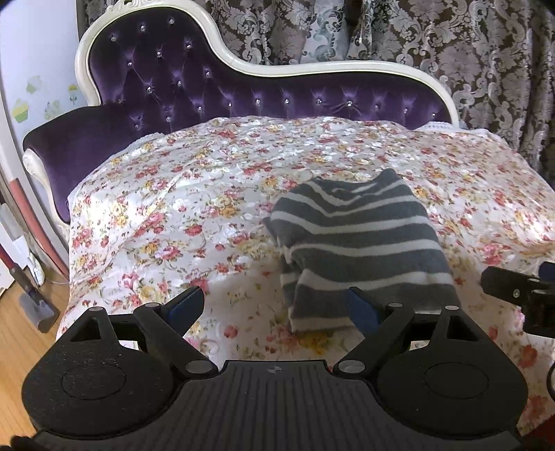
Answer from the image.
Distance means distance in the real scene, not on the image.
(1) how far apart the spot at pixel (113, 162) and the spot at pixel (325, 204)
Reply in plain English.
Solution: Just about 52.9 cm.
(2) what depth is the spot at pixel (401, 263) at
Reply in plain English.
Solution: Somewhere near 19.2 cm.
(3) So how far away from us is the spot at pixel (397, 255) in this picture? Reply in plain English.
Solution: Approximately 20.0 cm.
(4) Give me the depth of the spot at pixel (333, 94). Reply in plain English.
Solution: Its depth is about 67.7 cm.
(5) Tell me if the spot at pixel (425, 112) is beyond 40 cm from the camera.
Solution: yes
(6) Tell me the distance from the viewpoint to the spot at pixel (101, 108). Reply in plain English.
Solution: The depth is 59.0 cm.
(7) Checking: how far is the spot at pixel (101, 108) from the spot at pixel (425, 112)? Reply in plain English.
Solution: I'd say 99.4 cm.
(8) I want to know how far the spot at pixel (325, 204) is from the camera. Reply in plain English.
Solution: 29.6 cm or so.
